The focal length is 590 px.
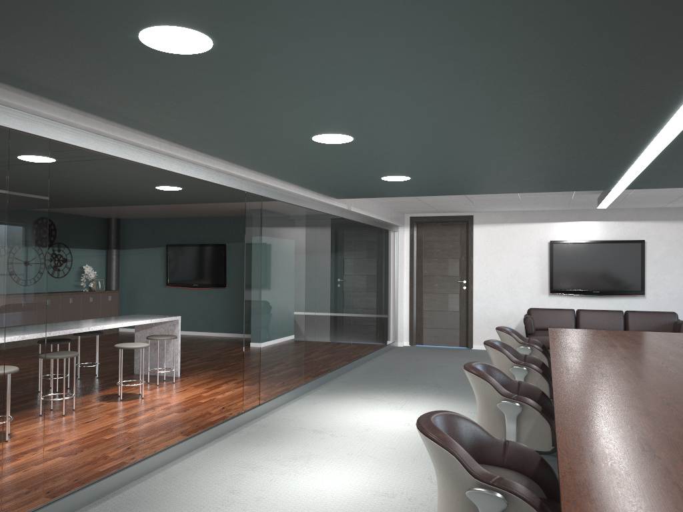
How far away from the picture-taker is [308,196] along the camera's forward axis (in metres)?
5.84

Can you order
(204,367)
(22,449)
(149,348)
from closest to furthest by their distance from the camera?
(22,449) < (149,348) < (204,367)

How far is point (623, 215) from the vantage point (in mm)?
8793

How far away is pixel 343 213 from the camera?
278 inches

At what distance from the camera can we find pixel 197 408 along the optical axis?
5295 mm

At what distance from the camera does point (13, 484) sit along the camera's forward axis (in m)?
2.71

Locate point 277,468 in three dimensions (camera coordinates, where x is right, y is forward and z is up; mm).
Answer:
(-404, 3716, -1335)

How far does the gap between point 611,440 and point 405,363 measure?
6.08 metres

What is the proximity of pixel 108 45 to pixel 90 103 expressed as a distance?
0.83 meters

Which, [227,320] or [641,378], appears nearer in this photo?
[641,378]

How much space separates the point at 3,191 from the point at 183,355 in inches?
244

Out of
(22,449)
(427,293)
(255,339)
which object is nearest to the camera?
(22,449)

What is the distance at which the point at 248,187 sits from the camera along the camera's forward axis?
15.8 ft

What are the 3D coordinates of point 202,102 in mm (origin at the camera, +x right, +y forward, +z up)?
(-654, 2781, 723)

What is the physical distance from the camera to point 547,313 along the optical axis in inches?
329

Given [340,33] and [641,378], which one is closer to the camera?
[340,33]

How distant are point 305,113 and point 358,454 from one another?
2329 mm

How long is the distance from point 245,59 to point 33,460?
2.13 meters

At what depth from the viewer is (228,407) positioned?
17.6 ft

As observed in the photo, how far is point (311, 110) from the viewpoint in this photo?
2.91 metres

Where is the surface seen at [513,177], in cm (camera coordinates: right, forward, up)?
(143, 491, 66)

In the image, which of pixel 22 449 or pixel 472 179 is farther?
pixel 472 179

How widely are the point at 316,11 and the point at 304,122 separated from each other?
1360 mm
